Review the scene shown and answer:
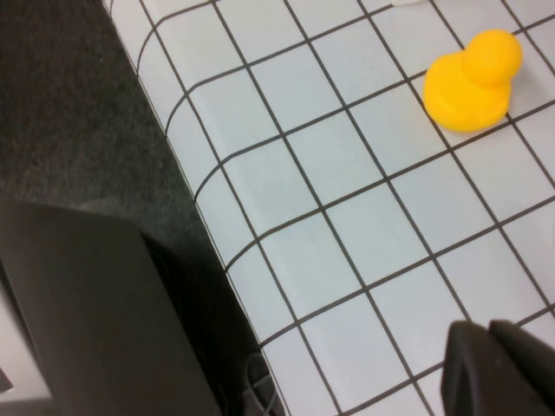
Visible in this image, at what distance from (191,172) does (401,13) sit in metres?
0.174

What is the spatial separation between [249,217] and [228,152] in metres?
0.045

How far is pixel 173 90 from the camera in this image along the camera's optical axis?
13.57 inches

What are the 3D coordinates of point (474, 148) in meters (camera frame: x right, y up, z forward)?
(0.126, 0.040, 0.326)

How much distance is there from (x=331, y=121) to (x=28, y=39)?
676mm

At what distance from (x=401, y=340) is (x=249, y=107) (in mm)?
169

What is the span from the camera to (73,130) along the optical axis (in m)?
0.783

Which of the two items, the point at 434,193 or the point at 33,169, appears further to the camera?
the point at 33,169

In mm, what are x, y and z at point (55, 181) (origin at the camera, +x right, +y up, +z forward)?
(-311, 47, 762)

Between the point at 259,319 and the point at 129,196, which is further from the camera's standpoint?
the point at 129,196

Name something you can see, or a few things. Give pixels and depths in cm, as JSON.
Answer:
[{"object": "yellow duck", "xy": [473, 82], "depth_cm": 30.3}]

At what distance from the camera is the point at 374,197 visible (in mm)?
319

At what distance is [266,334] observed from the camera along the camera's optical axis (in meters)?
0.305

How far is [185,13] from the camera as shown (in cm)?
35.1

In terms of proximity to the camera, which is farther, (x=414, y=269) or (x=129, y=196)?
(x=129, y=196)

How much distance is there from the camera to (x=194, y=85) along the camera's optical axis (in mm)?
339

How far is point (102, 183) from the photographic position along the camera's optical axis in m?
0.760

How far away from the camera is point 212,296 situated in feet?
2.338
